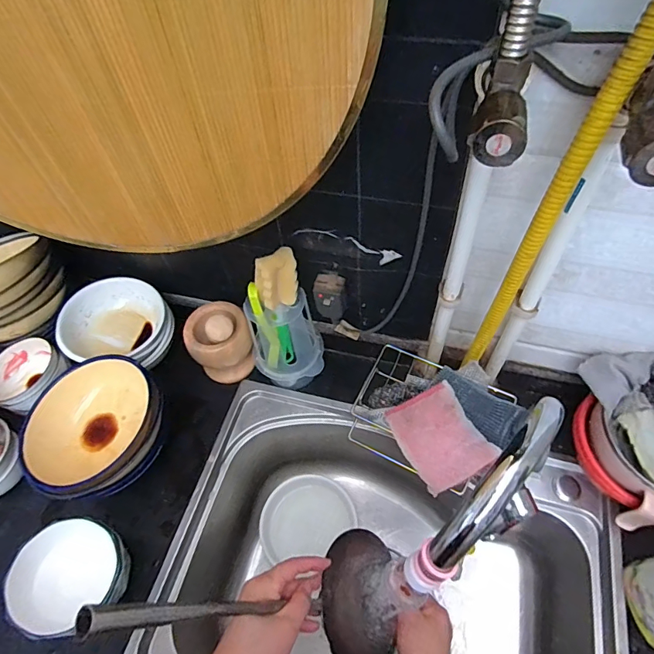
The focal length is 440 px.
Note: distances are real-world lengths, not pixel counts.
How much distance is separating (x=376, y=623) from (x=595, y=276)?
18.16 inches

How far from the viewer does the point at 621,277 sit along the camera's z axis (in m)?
0.483

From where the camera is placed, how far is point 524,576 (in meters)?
0.684

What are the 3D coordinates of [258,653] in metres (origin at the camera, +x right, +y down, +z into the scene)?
(-0.057, 0.271, 0.361)

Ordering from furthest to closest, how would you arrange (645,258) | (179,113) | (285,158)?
(645,258), (285,158), (179,113)

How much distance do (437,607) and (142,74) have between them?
57.5 cm

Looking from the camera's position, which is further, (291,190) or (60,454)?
(60,454)

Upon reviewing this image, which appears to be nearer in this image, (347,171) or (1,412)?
(347,171)

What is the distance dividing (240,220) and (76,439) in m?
0.438

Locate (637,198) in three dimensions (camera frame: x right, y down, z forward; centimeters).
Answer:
(28.9, -12.0, 40.6)

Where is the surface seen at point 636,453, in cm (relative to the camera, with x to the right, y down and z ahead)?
(38.1, 15.5, 53.6)

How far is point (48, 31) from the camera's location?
0.287m

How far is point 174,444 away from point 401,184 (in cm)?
51.9

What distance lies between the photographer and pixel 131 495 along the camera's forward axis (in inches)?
25.51

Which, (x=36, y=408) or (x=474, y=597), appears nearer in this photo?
(x=36, y=408)

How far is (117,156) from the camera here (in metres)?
0.367

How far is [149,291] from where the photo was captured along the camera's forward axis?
76.6 cm

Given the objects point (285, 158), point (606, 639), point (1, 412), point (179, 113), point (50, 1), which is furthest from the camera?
point (1, 412)

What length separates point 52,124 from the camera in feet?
1.136

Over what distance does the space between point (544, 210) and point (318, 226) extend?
273 mm

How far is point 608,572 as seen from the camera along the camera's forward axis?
55.1 cm

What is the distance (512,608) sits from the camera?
0.659m

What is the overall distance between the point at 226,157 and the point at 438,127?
181 mm
